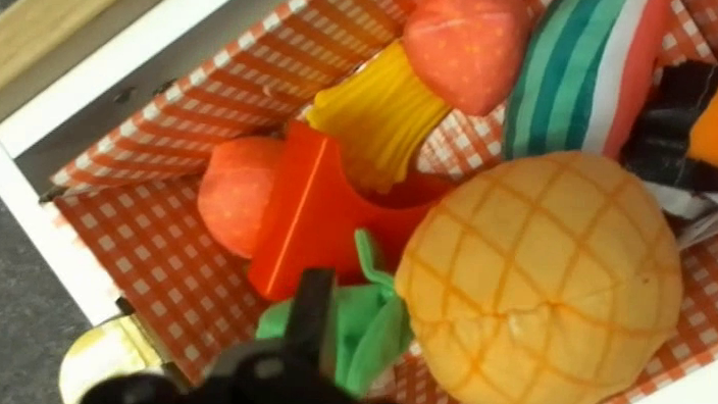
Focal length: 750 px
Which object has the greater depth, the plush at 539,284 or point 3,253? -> Seen from the camera, of the plush at 539,284 and point 3,253 the further one is point 3,253.
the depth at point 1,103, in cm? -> In camera coordinates, point 1,103 has a depth of 25.5cm.
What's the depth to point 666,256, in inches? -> Along the camera's viewing axis, point 666,256 is 8.6in out.
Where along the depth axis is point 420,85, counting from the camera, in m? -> The camera is separated from point 420,85 by 0.309m.
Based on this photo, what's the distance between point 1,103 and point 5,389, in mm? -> The 3D distance between point 1,103 and point 5,389 comes to 1189mm.
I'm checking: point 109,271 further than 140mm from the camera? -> Yep
